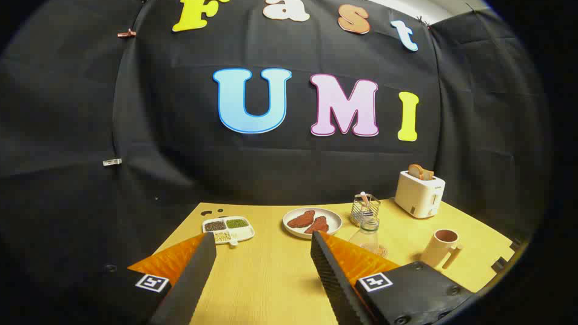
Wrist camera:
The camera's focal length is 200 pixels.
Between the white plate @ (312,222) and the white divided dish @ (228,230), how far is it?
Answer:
The white plate @ (312,222) lies at a distance from the white divided dish @ (228,230) of about 0.280 m.
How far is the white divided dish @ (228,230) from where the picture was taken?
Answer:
As far as I can tell, the white divided dish @ (228,230) is 0.563 m from the camera.
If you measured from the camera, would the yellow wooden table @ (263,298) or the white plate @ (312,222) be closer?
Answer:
Between the yellow wooden table @ (263,298) and the white plate @ (312,222), the lens is nearest to the yellow wooden table.
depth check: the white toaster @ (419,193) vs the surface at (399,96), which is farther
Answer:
Out of the white toaster @ (419,193) and the surface at (399,96), the one further from the camera is the surface at (399,96).
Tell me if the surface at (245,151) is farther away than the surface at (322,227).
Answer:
yep
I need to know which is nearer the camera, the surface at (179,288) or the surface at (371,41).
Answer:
Of the surface at (179,288) and the surface at (371,41), the shallower in depth is the surface at (179,288).
